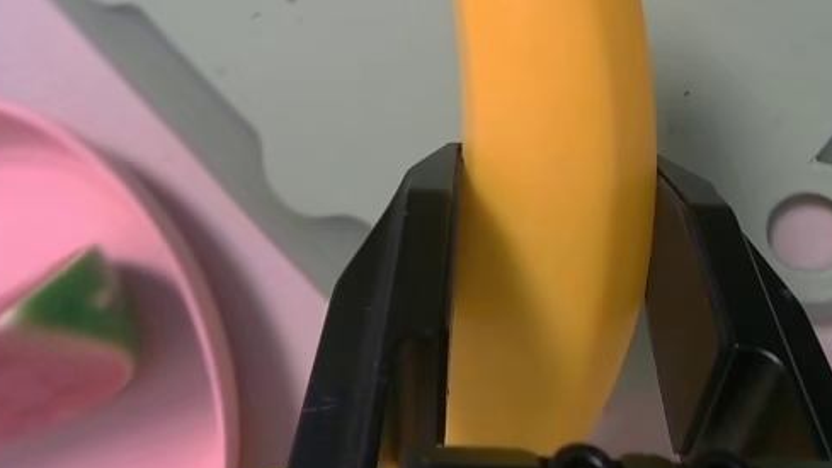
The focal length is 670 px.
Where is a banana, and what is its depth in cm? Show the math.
Location: (558, 108)
Endpoints: (463, 108), (654, 109)
Size in the image = sqrt((654 - 463)^2 + (109 - 108)^2) = 191 px
True size ≈ 3.1 cm
Distance from the camera = focal length * true size / size in the image = 670 * 3.1 / 191 = 10.9 cm
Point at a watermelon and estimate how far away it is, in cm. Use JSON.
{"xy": [41, 356], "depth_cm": 19.1}
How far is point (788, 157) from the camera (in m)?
0.17
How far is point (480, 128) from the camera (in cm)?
11.0
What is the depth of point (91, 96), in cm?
22.6
